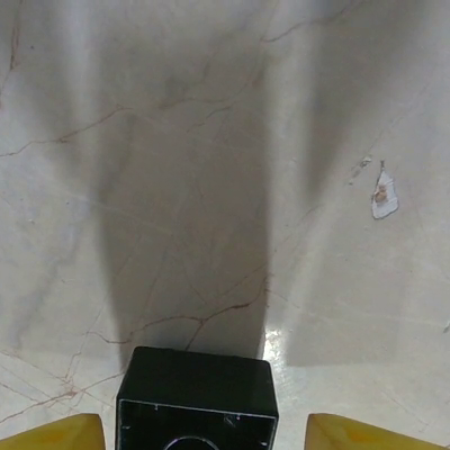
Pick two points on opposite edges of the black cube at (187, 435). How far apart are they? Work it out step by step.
Physical size ≈ 3.1 cm
Opposite edges: (116, 428), (271, 445)
Size in the image = √((271 - 116)² + (445 - 428)²) = 156 px
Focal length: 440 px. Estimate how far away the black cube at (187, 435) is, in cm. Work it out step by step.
Depth = focal length × physical size / size in the image = 440 × 3.1 / 156 = 8.7 cm
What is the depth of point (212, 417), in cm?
8.5
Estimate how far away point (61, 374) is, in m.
0.112
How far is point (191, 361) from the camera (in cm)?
10.0
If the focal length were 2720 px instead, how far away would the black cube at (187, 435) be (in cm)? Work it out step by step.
Depth = focal length × physical size / size in the image = 2720 × 3.1 / 156 = 54.1 cm
